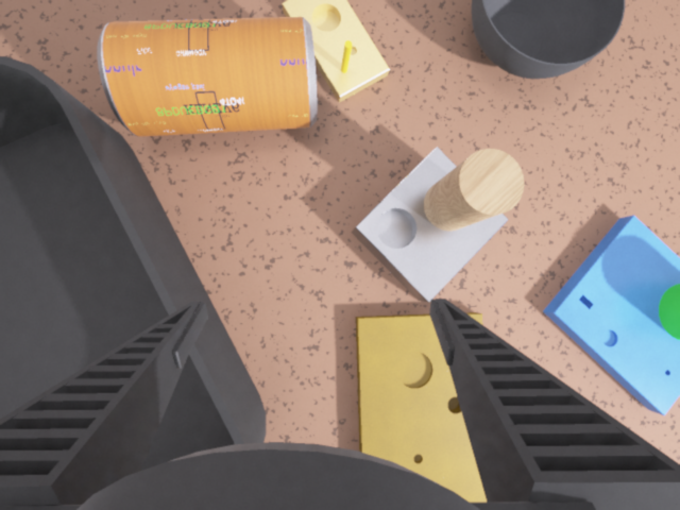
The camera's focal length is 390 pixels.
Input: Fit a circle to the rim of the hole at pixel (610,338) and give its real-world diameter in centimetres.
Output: about 1.2 centimeters
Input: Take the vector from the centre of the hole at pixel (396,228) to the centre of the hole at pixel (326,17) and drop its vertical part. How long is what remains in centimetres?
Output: about 16.6 centimeters
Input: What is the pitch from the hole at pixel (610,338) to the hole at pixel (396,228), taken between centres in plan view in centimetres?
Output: about 17.7 centimeters
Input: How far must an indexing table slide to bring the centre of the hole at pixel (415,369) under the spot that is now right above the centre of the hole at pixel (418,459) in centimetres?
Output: about 6.0 centimeters
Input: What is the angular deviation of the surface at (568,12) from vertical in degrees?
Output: about 44 degrees
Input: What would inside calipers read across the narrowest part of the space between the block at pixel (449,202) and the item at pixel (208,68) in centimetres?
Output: about 6.9 centimeters
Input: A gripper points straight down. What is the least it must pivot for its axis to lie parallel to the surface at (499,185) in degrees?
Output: about 90 degrees
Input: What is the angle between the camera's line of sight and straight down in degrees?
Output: about 6 degrees
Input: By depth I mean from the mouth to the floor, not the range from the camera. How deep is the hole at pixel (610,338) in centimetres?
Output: about 0.3 centimeters
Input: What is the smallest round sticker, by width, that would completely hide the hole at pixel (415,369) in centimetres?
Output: about 2.5 centimeters
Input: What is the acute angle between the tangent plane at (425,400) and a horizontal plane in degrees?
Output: about 0 degrees
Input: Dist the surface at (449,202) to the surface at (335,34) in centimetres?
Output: about 16.2 centimeters
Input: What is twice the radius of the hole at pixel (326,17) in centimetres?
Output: about 2.2 centimeters
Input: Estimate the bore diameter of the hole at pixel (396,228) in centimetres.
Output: about 2.8 centimeters
